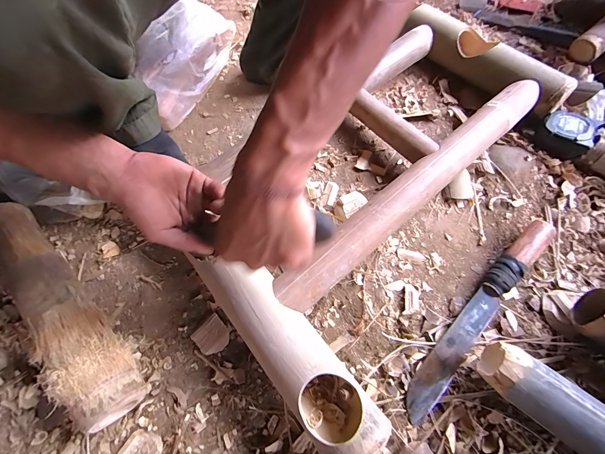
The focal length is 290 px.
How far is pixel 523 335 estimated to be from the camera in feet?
1.30

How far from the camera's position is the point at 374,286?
43.3 centimetres

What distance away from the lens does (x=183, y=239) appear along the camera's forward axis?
309 mm

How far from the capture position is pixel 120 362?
0.35 m

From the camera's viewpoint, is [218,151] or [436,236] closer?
[436,236]

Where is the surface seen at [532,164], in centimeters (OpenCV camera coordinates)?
(39.2, -10.7, 48.8)

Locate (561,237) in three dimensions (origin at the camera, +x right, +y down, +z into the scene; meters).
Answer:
(0.416, 0.017, 0.459)

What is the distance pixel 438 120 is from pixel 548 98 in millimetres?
172

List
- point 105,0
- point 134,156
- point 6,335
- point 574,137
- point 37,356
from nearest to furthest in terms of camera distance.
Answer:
point 105,0, point 134,156, point 37,356, point 6,335, point 574,137

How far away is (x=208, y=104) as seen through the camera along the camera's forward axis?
0.60 m

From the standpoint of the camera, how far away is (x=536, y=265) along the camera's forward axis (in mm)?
441

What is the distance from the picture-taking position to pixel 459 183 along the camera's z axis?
1.620 ft

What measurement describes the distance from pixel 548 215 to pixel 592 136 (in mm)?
141

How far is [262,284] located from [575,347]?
0.42m

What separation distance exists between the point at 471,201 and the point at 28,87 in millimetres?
548

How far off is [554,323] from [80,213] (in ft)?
2.48

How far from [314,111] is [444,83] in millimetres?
536

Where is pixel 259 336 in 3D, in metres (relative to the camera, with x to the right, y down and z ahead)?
(-0.050, 0.127, 0.332)

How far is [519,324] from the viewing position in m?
0.41

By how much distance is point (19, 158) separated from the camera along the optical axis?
264 mm

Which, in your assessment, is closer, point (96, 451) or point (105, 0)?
point (105, 0)

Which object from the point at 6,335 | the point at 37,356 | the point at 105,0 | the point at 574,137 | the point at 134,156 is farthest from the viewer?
the point at 574,137

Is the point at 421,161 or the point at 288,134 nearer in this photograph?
the point at 288,134
